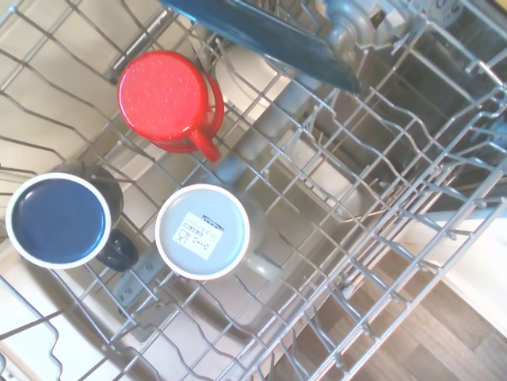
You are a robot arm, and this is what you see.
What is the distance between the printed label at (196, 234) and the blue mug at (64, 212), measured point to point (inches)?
About 4.8 inches

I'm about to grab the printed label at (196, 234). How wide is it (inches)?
About 1.3 inches

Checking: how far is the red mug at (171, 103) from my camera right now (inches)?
About 16.4 inches

